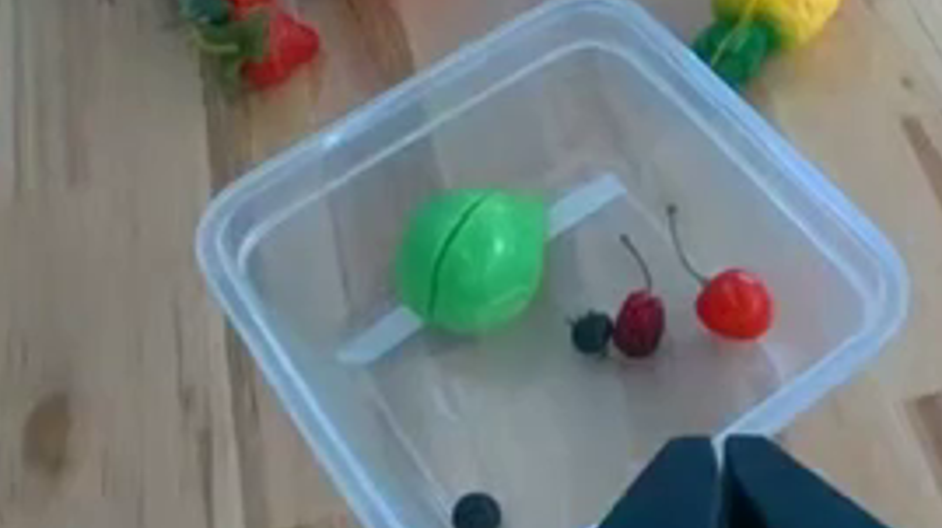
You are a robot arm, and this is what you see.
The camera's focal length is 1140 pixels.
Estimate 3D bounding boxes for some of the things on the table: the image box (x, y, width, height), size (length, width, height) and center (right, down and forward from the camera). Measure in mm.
red toy strawberry: [242, 7, 77, 80]; [29, 18, 22]; [-78, -85, 480] mm

